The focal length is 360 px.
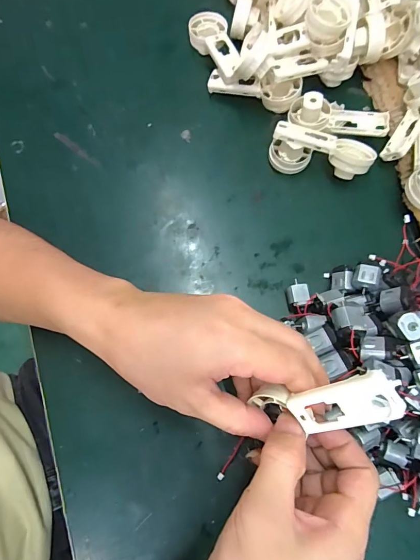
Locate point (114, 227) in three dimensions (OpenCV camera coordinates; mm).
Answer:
(-93, -50, 353)

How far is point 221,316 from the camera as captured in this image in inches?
7.64

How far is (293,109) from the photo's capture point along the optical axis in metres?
0.369

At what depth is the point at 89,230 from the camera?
35.0 centimetres

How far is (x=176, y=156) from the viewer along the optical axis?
379mm

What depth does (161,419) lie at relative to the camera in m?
0.293

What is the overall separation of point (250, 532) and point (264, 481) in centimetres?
2.4

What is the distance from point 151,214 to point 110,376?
0.523 feet

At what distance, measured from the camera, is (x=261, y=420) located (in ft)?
0.694

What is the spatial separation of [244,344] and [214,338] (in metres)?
0.016

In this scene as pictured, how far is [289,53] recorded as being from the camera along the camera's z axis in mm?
373

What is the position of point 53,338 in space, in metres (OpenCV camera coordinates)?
(-0.138, 0.052, 0.310)

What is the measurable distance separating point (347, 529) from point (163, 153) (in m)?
0.348

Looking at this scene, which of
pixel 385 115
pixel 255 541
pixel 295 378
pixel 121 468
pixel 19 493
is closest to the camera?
pixel 255 541

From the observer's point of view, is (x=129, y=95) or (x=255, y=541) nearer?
(x=255, y=541)

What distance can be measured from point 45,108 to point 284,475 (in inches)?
16.56

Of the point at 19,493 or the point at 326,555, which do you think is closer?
the point at 326,555

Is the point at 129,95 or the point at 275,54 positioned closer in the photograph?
the point at 275,54

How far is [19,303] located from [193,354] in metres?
0.143

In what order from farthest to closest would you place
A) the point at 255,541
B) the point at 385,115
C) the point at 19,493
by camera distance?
the point at 385,115, the point at 19,493, the point at 255,541

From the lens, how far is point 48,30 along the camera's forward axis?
1.439 feet

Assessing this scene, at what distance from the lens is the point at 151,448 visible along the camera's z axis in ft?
0.933

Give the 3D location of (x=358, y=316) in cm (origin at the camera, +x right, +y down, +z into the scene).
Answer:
(10.5, 2.7, 25.7)
